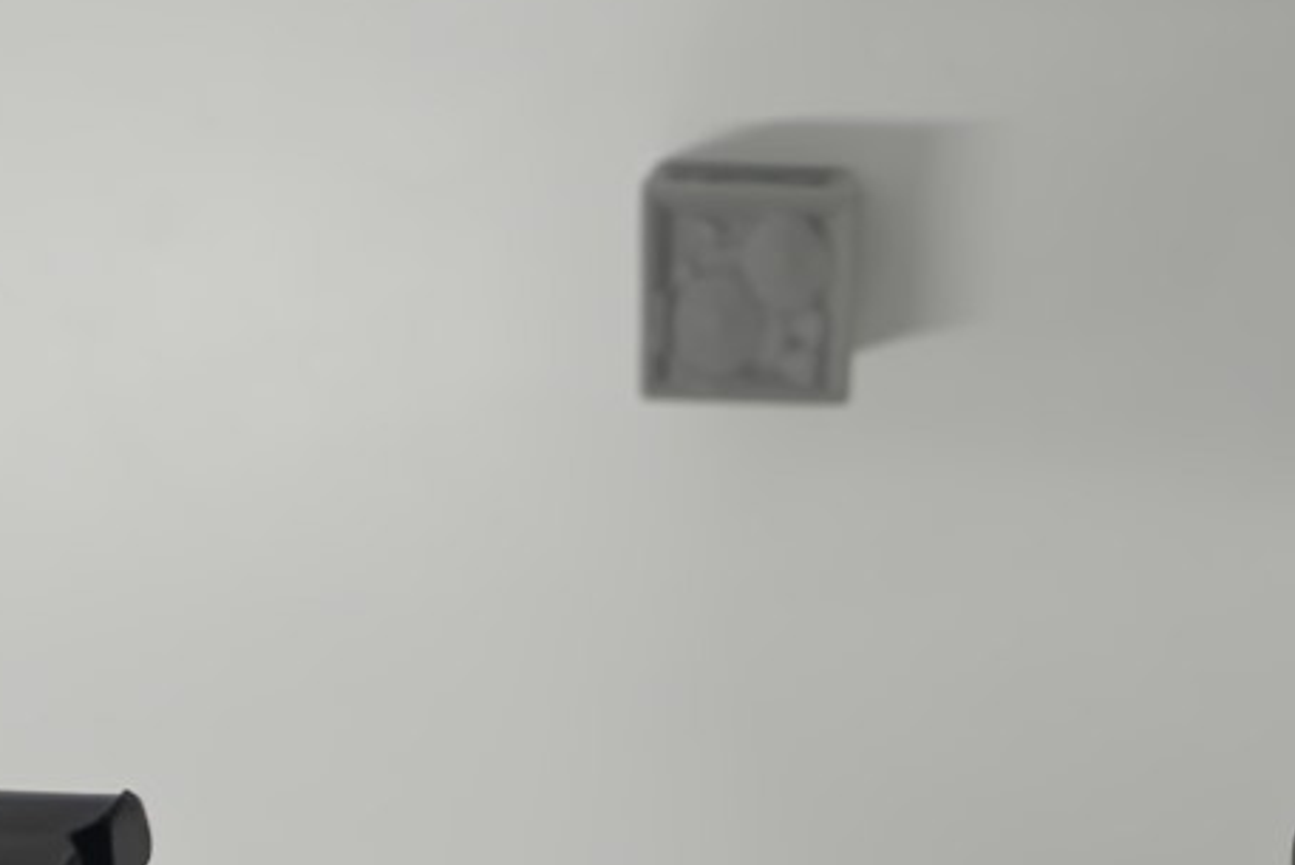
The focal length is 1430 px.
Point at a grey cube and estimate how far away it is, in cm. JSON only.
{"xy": [749, 242], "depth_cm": 35.4}
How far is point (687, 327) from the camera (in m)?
0.360
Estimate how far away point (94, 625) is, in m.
0.437
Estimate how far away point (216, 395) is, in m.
0.417
